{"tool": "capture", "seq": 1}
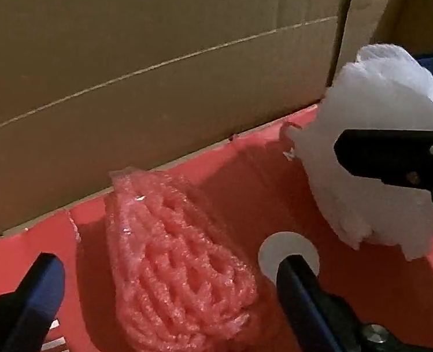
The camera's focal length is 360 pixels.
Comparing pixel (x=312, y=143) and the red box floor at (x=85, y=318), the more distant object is pixel (x=312, y=143).
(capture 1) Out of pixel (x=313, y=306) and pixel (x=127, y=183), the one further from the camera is pixel (x=127, y=183).
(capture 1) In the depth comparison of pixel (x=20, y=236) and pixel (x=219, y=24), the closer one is pixel (x=219, y=24).
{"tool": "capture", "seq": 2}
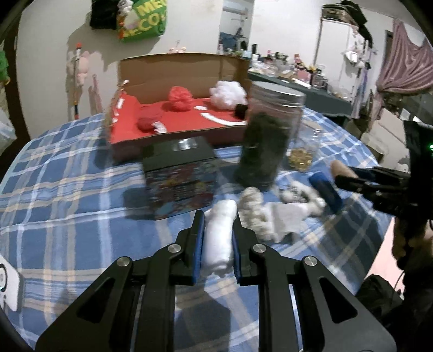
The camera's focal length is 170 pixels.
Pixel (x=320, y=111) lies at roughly 107 centimeters from the camera.
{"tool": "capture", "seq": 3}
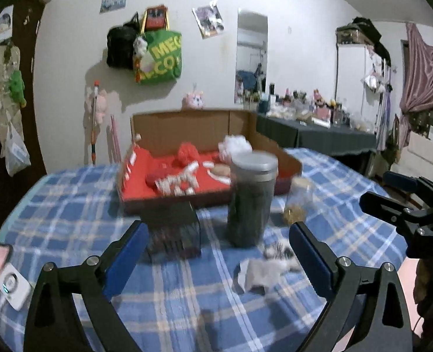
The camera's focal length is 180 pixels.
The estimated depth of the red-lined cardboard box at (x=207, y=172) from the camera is 44 centimeters.
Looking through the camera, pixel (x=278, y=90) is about 146 centimeters away.
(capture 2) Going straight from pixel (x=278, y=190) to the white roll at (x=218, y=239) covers 15 centimeters.
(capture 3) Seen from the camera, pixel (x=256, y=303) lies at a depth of 16 centimeters.
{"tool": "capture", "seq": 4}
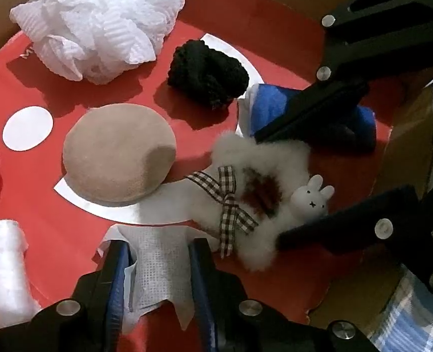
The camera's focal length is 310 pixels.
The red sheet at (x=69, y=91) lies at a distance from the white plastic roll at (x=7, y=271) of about 11 centimeters.
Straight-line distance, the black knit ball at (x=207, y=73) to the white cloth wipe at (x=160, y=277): 9 centimeters.
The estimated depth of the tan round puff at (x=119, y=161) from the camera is 14 centimeters.
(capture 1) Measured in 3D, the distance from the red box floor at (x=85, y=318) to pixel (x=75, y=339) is 1 centimeter.
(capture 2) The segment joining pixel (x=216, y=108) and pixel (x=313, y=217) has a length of 34 centimeters.
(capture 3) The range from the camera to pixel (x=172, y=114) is 47 centimeters.
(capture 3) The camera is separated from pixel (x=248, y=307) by 16 centimeters.
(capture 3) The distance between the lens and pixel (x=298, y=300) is 16 centimeters.
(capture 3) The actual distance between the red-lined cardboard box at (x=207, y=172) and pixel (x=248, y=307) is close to 32 centimeters.
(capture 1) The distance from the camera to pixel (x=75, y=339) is 14 centimeters.
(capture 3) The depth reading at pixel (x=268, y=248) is 23 centimeters.
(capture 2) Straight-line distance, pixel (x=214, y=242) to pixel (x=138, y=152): 19 centimeters.
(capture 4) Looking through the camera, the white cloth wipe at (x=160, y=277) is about 11 centimeters away.
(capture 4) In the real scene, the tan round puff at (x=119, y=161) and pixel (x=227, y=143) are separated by 5 centimeters, point to point.
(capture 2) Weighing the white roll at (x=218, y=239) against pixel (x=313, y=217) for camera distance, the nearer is the white roll at (x=218, y=239).
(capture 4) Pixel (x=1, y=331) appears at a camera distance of 6 centimeters.
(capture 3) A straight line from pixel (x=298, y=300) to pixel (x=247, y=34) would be 165 centimeters long.
